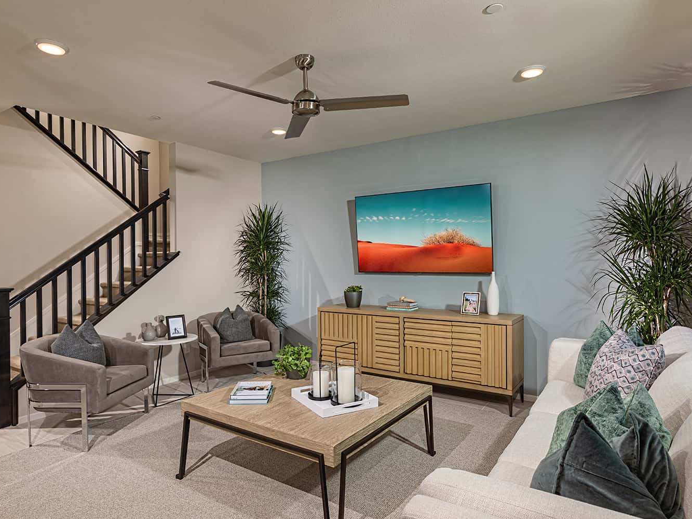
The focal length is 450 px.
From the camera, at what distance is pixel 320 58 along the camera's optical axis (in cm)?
291

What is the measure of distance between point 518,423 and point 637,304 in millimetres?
1273

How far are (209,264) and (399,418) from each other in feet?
11.7

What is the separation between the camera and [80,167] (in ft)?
16.6

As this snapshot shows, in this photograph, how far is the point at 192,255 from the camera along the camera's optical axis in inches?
209

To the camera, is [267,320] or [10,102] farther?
[267,320]

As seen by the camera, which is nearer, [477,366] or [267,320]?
[477,366]

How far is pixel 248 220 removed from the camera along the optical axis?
5.88m

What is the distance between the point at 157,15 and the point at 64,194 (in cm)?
332

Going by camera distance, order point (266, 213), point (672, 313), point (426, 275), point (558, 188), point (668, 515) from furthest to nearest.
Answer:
point (266, 213), point (426, 275), point (558, 188), point (672, 313), point (668, 515)

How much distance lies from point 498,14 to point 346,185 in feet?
9.99

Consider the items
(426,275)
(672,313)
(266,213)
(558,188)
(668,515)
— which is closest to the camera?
(668,515)

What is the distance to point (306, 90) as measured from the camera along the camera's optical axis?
2.86 meters

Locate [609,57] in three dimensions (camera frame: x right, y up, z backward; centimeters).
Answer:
(171, 131, -297)

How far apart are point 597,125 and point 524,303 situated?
1.65 m

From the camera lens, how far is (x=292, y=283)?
5812 mm

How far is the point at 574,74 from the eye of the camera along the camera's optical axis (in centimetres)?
324

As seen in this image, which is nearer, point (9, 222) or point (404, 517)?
point (404, 517)

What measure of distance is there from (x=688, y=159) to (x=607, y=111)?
2.33 feet

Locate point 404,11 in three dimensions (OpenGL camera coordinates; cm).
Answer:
(30, 130, -238)

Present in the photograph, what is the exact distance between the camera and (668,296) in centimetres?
323

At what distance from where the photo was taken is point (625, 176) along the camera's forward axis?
12.3 feet

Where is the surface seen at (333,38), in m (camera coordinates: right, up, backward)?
(-0.08, 1.29, -2.65)
